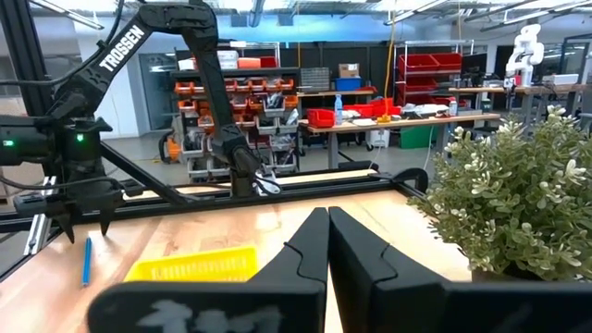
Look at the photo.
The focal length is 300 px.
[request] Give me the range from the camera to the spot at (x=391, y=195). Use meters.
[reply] 0.689 m
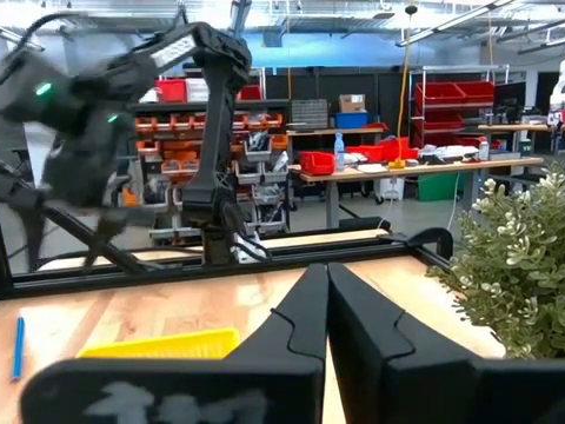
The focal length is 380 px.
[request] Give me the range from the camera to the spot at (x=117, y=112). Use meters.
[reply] 0.447 m
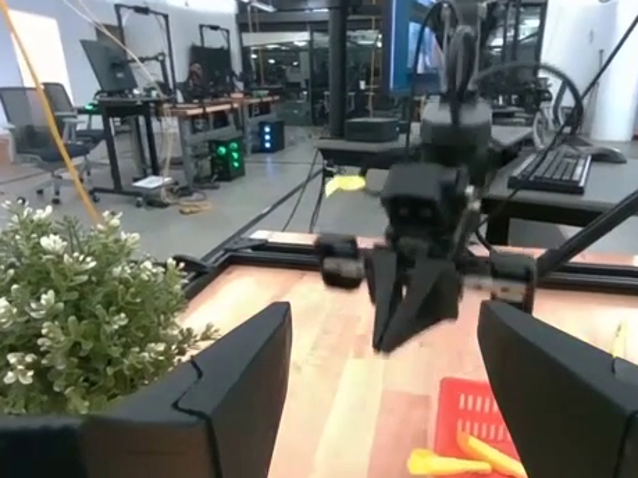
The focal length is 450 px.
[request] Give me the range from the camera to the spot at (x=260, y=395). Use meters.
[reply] 0.080 m
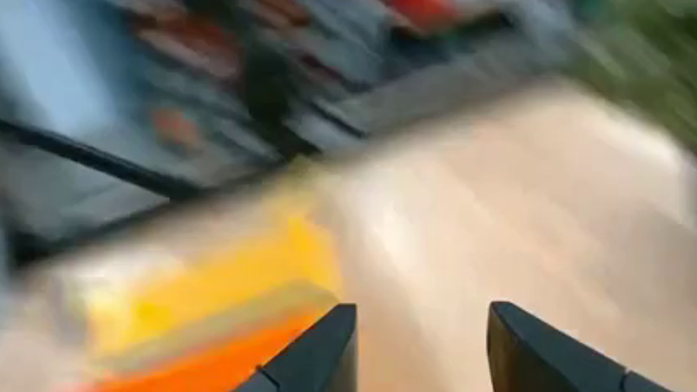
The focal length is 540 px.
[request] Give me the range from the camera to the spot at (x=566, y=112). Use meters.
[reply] 0.576 m
